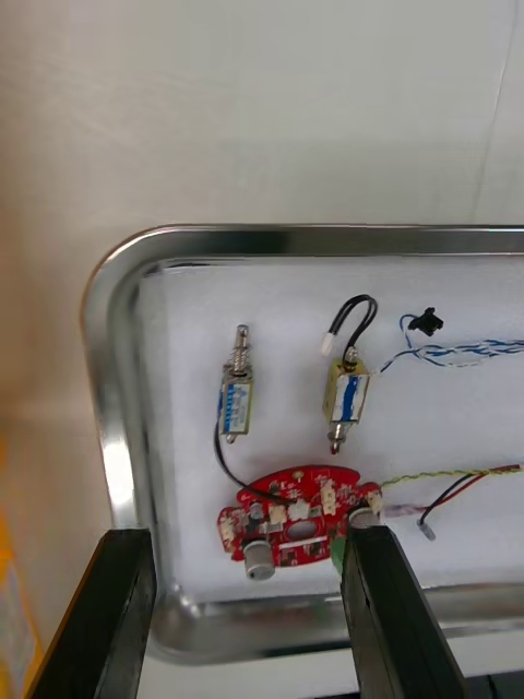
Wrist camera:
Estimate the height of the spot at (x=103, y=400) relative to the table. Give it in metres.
0.029 metres
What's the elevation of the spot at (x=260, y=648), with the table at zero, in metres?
0.022 metres
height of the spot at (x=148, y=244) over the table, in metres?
0.029 metres
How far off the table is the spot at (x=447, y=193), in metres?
0.000 metres
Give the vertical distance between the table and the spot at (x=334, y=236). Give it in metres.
0.029 metres
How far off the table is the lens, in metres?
0.188 metres
